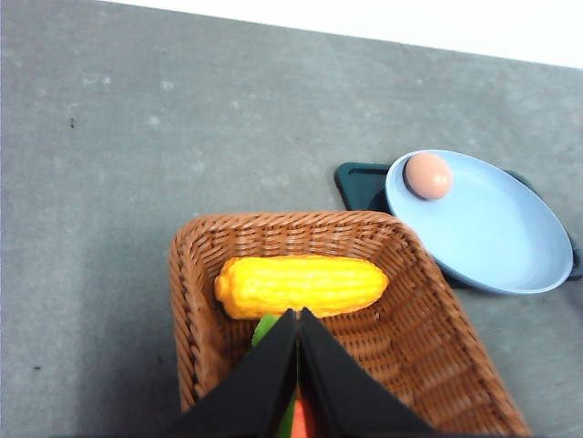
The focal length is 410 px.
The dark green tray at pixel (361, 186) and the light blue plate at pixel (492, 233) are 159 mm apart.
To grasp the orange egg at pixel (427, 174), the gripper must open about 51 mm.
